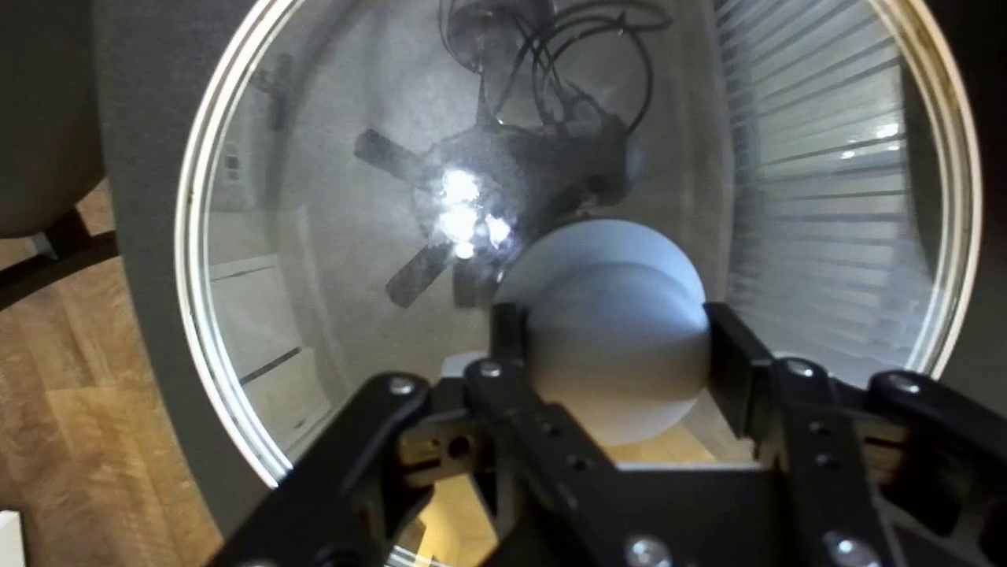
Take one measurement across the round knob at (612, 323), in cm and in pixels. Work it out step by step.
Physical span ≈ 6.2 cm
Endpoints: (570, 225), (660, 432)
Span in pixels = √((660 − 570)² + (432 − 225)²) = 226 px
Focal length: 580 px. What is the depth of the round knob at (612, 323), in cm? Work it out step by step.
Depth = focal length × physical span / span in pixels = 580 × 6.2 / 226 = 15.9 cm
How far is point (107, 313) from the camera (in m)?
1.10
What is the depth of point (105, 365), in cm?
114.0
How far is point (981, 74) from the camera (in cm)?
20.7
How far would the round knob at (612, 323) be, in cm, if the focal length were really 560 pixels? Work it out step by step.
Depth = focal length × physical span / span in pixels = 560 × 6.2 / 226 = 15.4 cm
